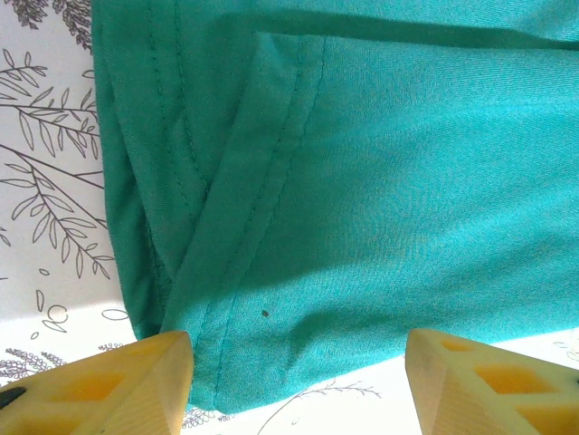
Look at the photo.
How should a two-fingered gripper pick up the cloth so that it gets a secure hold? Pinch a raised fold or a stitched edge of the cloth between the fingers and lift slowly.
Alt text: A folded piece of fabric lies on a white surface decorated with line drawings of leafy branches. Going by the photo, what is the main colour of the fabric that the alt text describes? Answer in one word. Teal
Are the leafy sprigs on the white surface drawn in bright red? No, the leafy sprigs are drawn in dark, thin lines.
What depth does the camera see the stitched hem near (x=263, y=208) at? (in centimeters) 11.1 centimetres.
